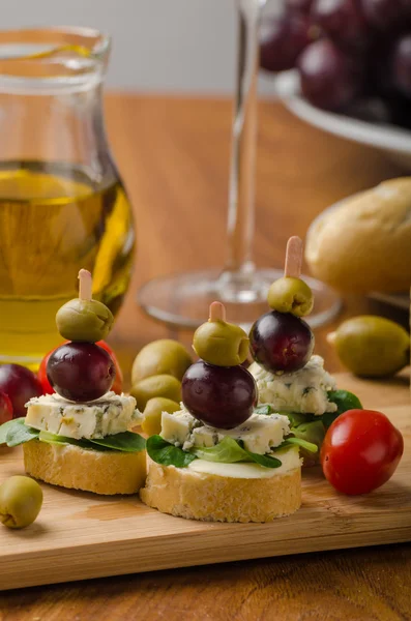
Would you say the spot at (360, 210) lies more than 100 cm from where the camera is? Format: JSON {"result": false}
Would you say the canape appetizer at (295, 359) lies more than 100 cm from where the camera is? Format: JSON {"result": false}
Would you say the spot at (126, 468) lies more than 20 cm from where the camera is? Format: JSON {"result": true}
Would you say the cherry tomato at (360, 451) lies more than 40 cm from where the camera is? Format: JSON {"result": true}
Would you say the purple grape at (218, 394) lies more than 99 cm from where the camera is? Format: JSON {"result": false}
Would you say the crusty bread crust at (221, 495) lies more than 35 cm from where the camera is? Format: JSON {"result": true}
